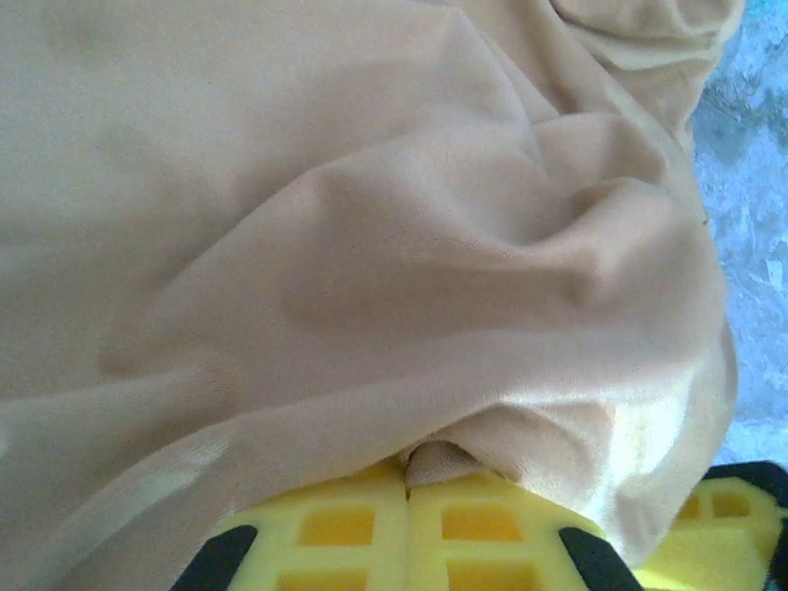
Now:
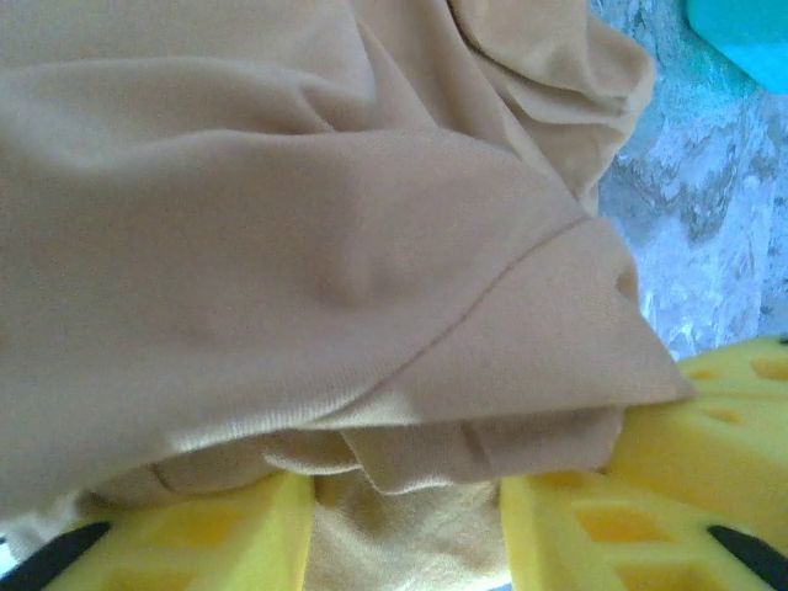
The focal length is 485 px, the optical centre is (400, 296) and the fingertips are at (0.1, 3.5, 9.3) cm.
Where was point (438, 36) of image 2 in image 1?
[536, 18]
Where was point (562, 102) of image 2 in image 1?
[651, 49]
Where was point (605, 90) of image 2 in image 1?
[695, 28]
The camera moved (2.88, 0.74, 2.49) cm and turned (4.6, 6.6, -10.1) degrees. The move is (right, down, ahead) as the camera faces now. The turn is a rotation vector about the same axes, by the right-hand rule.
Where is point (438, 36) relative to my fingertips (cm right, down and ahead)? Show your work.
Same point in image 1: (536, 18)
Lens distortion: small
Corrected for the turn = (536, 18) rotated by (-4.6, -6.6, 10.1) degrees = (513, 96)
Disparity in x = 513 - 438 = 75 px
Pixels from centre = 513 - 400 = 113 px
Depth = (focal length * move right - pixels from centre * move ahead) / disparity = (485 * 2.88 - 113 * 2.49) / 75 = (1396.8 - 281.37) / 75 = 1115.43 / 75 = 14.9 cm
Right of the camera = (x - centre x) * depth / focal length = (438 - 400) * 14.9 / 485 = 1.2 cm
Down from the camera = (y - centre y) * depth / focal length = (36 - 296) * 14.9 / 485 = -8.0 cm
Offset = (right, down, depth) - fingertips = (1.2, -8.0, 14.9) - (0.1, 3.5, 9.3) = (1.1, -11.5, 5.6) cm
If I closed now, would that point be between the fingertips? no
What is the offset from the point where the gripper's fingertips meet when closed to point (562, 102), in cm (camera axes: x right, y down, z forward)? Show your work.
Same point in image 1: (651, 49)
Lens distortion: too large to triangulate
Depth ≈ 16.9 cm
Right of the camera = (x - centre x) * depth / focal length = (562 - 400) * 16.9 / 485 = 5.6 cm
Down from the camera = (y - centre y) * depth / focal length = (102 - 296) * 16.9 / 485 = -6.8 cm
Offset = (right, down, depth) - fingertips = (5.6, -6.8, 16.9) - (0.1, 3.5, 9.3) = (5.5, -10.3, 7.6) cm
If I closed now, would that point be between the fingertips? no
